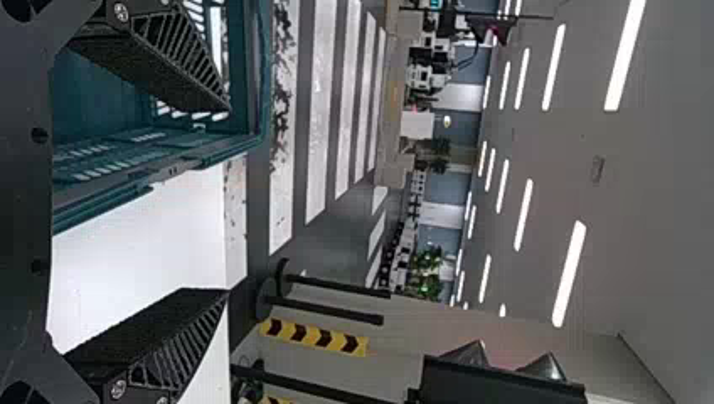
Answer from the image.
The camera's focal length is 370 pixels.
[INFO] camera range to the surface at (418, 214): 47.7 ft.
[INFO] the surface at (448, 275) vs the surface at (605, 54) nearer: The surface at (605, 54).
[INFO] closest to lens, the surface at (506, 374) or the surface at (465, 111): The surface at (506, 374).
